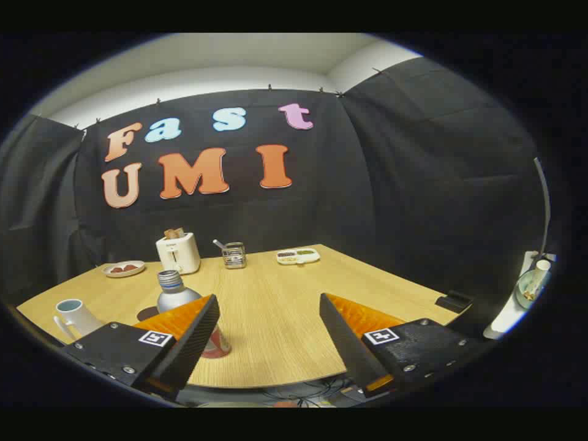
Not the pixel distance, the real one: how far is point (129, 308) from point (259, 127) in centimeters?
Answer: 111.2 centimetres
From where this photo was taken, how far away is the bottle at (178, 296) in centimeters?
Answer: 19.0 centimetres
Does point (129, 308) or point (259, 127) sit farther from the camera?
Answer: point (259, 127)
